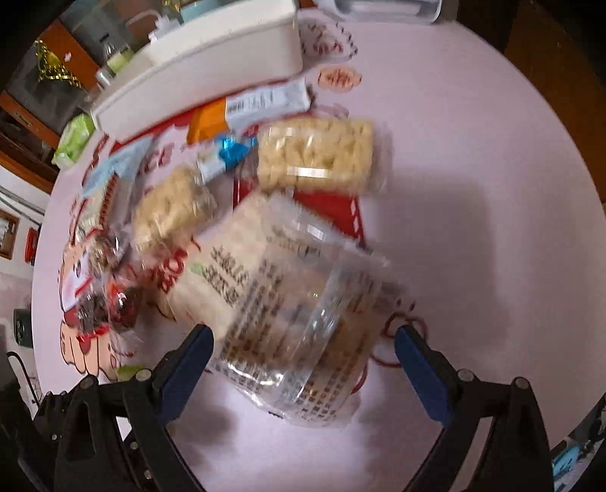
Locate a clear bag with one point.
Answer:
(299,325)

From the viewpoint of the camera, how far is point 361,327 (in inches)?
4.20

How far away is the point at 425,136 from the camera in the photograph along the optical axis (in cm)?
16.7

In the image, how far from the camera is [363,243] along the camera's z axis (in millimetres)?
154

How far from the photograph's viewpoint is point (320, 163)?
0.473ft

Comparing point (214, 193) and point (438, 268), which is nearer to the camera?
point (438, 268)

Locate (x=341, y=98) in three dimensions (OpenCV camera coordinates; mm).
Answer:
(38, -165, 191)

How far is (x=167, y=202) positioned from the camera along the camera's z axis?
6.10 inches

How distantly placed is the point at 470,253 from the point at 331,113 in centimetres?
17.2

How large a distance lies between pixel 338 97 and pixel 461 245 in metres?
0.182

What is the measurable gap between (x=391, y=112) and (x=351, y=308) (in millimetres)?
189

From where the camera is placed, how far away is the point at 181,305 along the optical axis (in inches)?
5.88

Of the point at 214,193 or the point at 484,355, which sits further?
the point at 214,193

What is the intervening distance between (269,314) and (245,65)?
0.822 ft

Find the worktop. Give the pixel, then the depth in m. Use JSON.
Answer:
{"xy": [473, 159], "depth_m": 0.155}

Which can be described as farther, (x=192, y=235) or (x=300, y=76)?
(x=300, y=76)

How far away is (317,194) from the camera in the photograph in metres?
0.167

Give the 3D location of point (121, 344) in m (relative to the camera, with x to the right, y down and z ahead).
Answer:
(-0.156, 0.072, 0.142)

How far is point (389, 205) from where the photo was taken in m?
0.158
